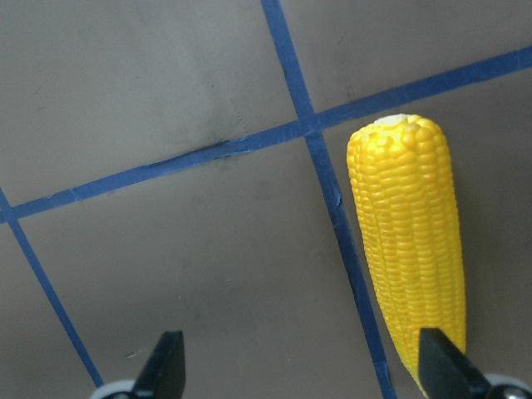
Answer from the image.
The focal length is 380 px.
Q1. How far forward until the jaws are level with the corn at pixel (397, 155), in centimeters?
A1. 2.7 centimeters

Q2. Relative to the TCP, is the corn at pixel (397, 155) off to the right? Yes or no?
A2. Yes

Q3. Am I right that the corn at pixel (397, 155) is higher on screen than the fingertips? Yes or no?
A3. Yes

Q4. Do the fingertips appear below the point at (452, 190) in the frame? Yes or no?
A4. Yes

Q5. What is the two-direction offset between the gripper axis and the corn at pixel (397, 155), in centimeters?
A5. Right: 4.8 centimeters, up: 7.6 centimeters

